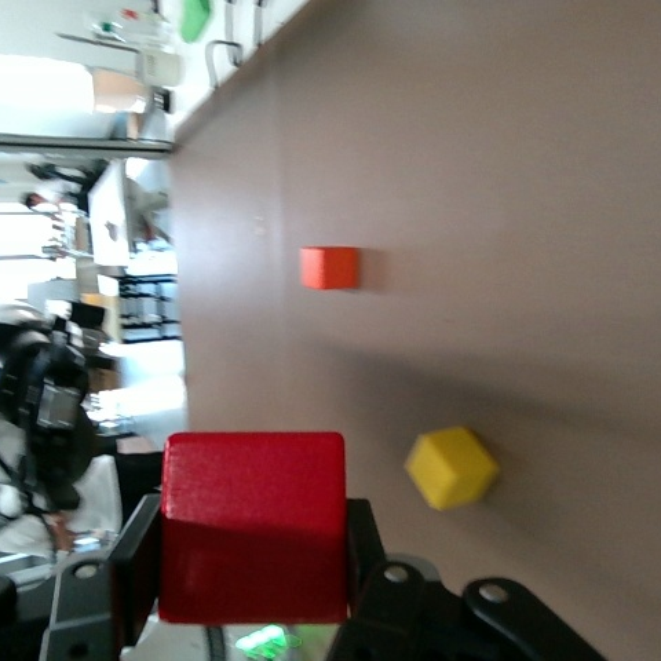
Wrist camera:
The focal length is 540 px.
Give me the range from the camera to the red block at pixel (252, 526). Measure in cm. 14.1 centimetres.
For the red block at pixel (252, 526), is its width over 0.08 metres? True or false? False.
